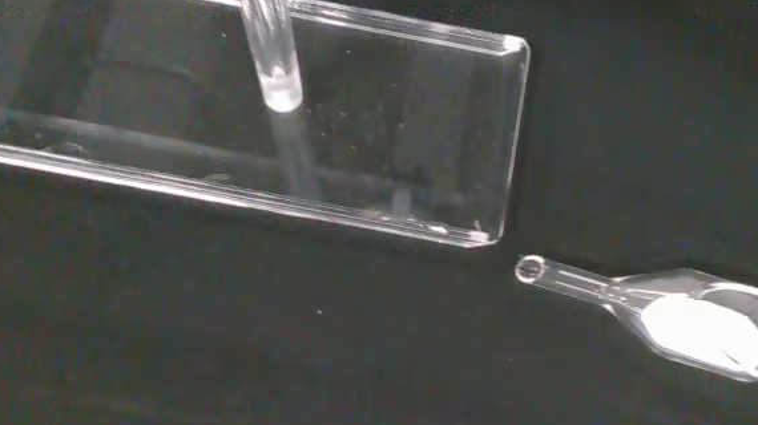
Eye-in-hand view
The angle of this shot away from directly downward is 19°.
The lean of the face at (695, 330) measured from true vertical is 81°.
